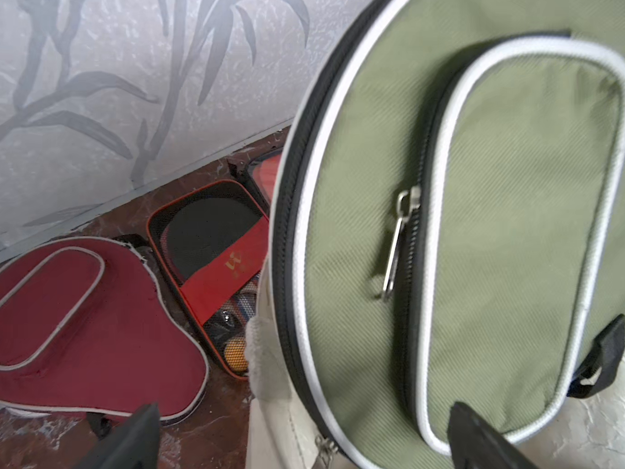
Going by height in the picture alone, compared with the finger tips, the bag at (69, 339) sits higher.
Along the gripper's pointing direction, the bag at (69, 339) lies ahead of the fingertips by 21 centimetres.
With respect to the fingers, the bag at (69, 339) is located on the left.
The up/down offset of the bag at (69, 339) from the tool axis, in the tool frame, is 16 centimetres down.
